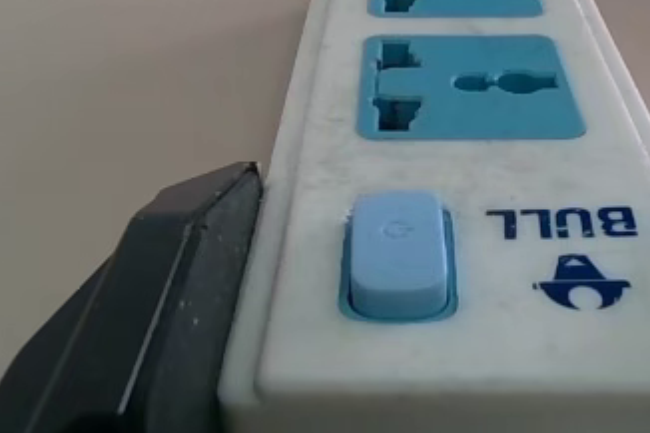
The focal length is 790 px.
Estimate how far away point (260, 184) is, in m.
0.106
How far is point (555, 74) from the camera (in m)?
0.132
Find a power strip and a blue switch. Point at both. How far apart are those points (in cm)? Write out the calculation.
Power strip: at (493, 340), depth ~ 8.0 cm
Blue switch: at (401, 228), depth ~ 8.9 cm
Offset in the image plane ~ 1.4 cm
Depth offset = 8.9 - 8.0 = 0.9 cm
Distance = sqrt(offset in the image plane**2 + depth offset**2) = sqrt(1.4**2 + 0.9**2) = 1.7 cm
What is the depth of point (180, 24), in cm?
21.5
